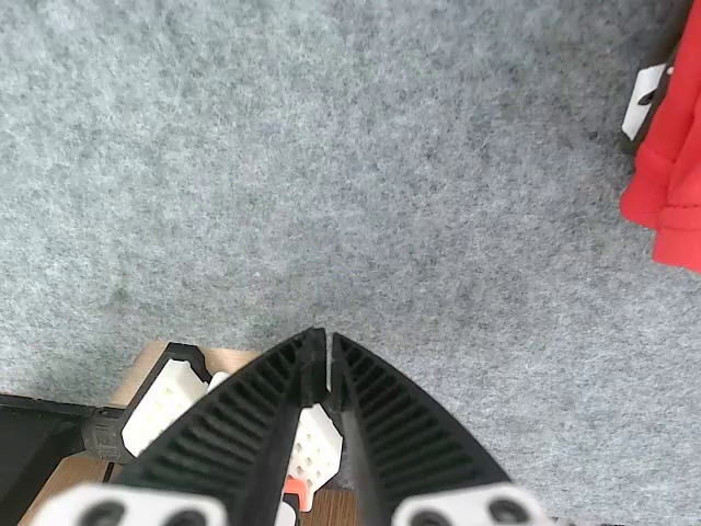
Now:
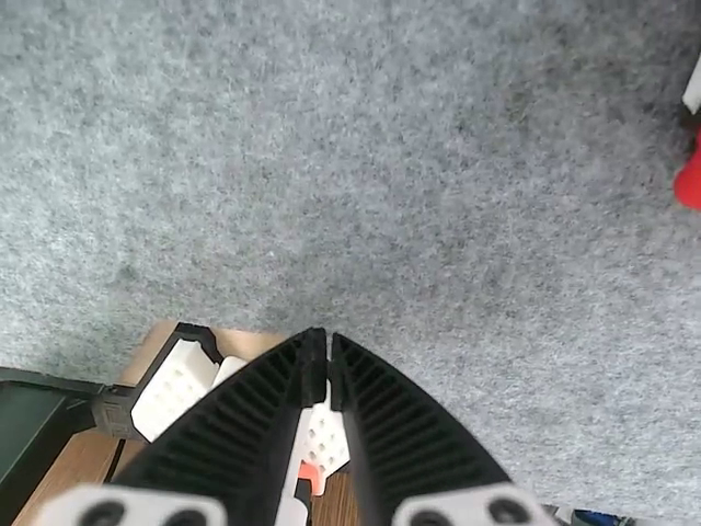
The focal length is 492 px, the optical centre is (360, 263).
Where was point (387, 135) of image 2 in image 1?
[362, 163]
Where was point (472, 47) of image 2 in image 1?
[436, 85]
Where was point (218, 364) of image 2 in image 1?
[207, 382]
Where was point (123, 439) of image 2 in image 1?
[112, 463]
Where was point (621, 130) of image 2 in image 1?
[571, 156]
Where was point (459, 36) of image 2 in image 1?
[424, 76]
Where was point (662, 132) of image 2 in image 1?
[606, 157]
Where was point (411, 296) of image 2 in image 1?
[389, 311]
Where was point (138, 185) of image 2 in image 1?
[132, 212]
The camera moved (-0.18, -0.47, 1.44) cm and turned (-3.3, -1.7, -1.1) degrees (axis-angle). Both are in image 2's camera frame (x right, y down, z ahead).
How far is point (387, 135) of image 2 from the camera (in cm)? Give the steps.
In image 1: (362, 163)
Lens distortion: small
Corrected for the turn = (362, 163) rotated by (3.3, 1.7, 1.1) degrees = (379, 133)
Shift in x = 379 - 387 = -8 px, too small to triangulate
Depth ~ 16.7 cm
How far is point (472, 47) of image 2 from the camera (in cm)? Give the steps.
In image 1: (436, 85)
Lens distortion: small
Corrected for the turn = (436, 85) rotated by (3.3, 1.7, 1.1) degrees = (457, 53)
Shift in x = 457 - 472 = -15 px
Pixels from centre = 457 - 360 = 97 px
Depth = (focal length * move right - pixels from centre * move ahead) / shift = (492 * (-0.18) - 97 * 1.44) / (-15) = (-88.56 - 139.68) / (-15) = -228.24 / (-15) = 15.2 cm
